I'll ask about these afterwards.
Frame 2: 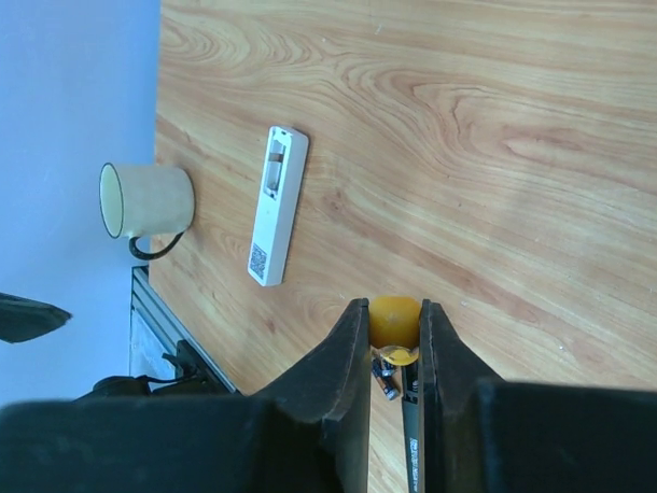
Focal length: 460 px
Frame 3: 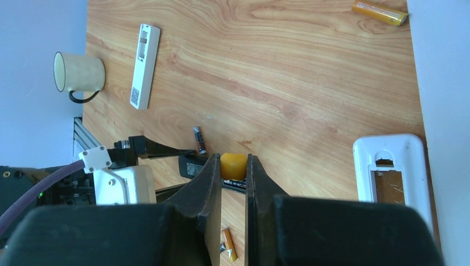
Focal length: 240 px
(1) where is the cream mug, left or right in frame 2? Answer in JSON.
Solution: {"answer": "left"}
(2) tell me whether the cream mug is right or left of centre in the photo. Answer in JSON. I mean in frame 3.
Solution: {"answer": "left"}
